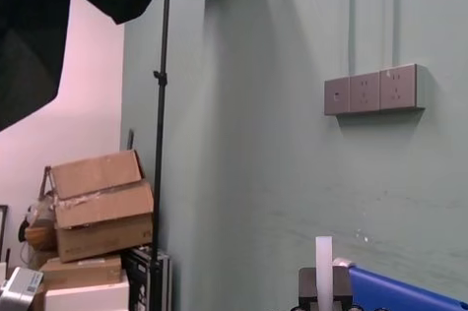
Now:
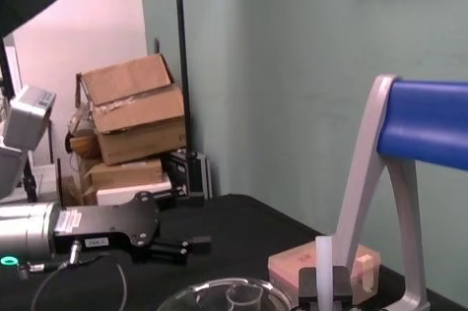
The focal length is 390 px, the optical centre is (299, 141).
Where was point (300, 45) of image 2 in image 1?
[270, 164]
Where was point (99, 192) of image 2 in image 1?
[48, 292]
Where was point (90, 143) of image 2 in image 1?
[46, 234]
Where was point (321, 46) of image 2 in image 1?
[290, 169]
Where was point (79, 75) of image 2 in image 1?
[48, 167]
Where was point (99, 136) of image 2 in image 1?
[58, 230]
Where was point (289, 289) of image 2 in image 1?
out of view
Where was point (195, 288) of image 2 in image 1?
out of view
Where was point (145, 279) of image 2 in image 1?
out of view
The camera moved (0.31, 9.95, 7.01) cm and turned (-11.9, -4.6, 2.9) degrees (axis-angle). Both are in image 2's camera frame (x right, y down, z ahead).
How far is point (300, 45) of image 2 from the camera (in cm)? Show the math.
Match in image 1: (270, 164)
Lens distortion: small
With the camera's turn undone = (270, 164) rotated by (11.9, 4.6, -2.9) degrees = (300, 83)
Disparity in y = 83 − 45 = 38 px
Pixels from centre = 83 − 141 = -58 px
Depth = (focal length × move down − pixels from centre × move ahead) / disparity = (390 × 9.95 − (-58) × 7.01) / 38 = (3880.5 − (-406.58)) / 38 = 4287.08 / 38 = 112.8 cm
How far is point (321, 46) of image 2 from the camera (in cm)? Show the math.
Match in image 1: (290, 169)
Lens distortion: small
With the camera's turn undone = (290, 169) rotated by (11.9, 4.6, -2.9) degrees = (321, 87)
Disparity in y = 87 − 46 = 41 px
Pixels from centre = 87 − 141 = -54 px
Depth = (focal length × move down − pixels from centre × move ahead) / disparity = (390 × 9.95 − (-54) × 7.01) / 41 = (3880.5 − (-378.54)) / 41 = 4259.04 / 41 = 103.9 cm
